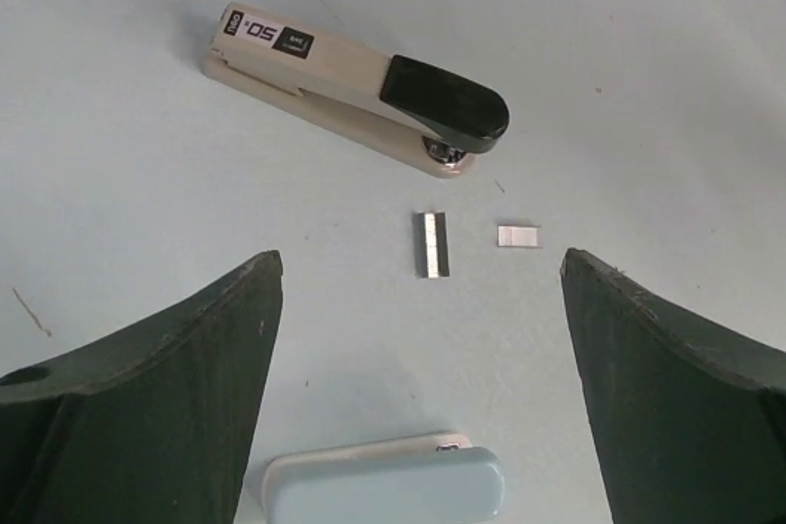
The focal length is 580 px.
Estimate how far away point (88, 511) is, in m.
0.068
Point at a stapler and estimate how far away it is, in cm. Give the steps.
Pixel: (399, 106)
Edges: (218, 27), (493, 145)
Apparent span = sqrt((493 - 218)**2 + (145 - 27)**2) = 299 px
Real span ~ 14.0 cm
Depth = focal length * real span / apparent span = 580 * 14.0 / 299 = 27.2 cm
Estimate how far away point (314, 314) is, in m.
0.292
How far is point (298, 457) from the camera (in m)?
0.272
